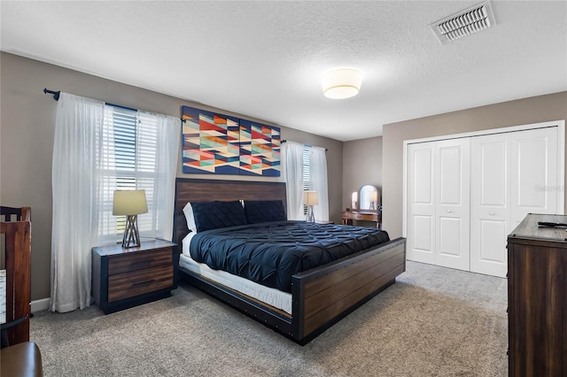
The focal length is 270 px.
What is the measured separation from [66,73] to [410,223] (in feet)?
17.3

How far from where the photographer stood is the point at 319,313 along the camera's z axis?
2.16 m

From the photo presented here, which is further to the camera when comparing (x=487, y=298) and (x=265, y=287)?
(x=487, y=298)

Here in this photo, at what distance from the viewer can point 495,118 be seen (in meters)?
3.90

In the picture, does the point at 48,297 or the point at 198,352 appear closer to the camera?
the point at 198,352

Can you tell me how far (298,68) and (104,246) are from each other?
2.83 metres

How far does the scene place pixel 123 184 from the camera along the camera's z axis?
3176 mm

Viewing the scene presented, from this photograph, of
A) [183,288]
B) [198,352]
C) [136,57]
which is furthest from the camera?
[183,288]

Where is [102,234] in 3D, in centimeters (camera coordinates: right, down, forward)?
(-202, 51, 302)

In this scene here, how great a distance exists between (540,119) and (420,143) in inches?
59.8

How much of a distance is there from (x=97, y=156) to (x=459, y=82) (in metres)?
4.20

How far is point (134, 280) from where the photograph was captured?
2.74 m

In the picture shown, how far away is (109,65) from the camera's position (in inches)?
108

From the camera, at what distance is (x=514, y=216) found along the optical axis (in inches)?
148

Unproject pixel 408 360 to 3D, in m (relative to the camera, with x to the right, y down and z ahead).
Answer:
(0.89, 1.22, 1.92)

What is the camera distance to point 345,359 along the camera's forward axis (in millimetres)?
1928

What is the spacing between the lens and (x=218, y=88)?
3.40m

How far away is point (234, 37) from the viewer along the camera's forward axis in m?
2.25

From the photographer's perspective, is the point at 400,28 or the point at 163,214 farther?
the point at 163,214

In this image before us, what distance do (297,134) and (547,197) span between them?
13.0 ft

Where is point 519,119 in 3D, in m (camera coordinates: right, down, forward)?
(3.24, -0.94, 3.71)

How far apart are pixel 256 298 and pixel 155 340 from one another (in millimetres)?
855

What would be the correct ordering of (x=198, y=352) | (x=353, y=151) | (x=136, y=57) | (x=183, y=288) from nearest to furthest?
1. (x=198, y=352)
2. (x=136, y=57)
3. (x=183, y=288)
4. (x=353, y=151)
